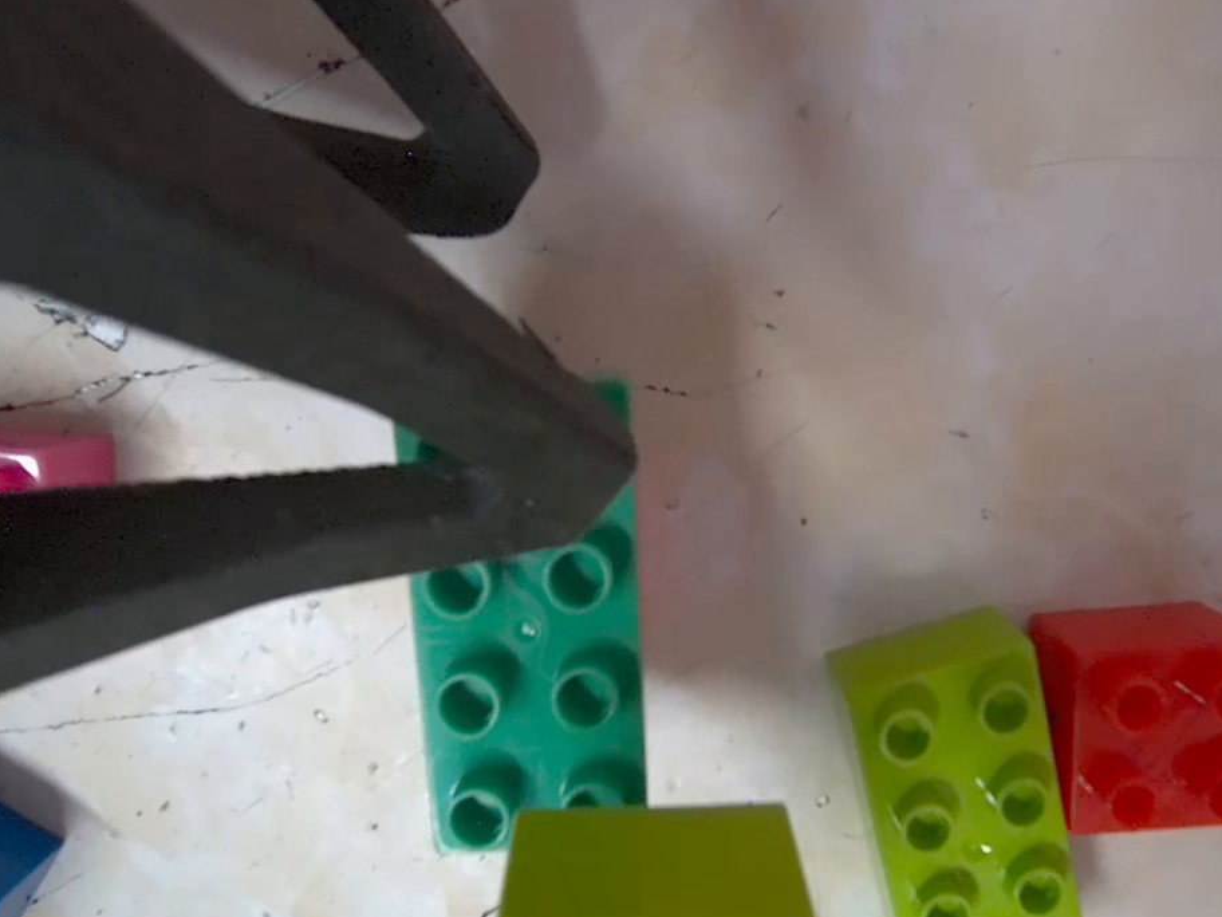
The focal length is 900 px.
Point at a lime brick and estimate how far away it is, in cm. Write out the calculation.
Location: (937, 687)
Endpoints: (875, 842), (1059, 796)
Apparent span = sqrt((1059 - 875)^2 + (842 - 796)^2) = 190 px
True span: about 3.1 cm
Distance from the camera = focal length * true span / apparent span = 900 * 3.1 / 190 = 14.7 cm
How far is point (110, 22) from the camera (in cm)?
5.1
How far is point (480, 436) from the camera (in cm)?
8.4
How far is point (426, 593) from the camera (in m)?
0.121
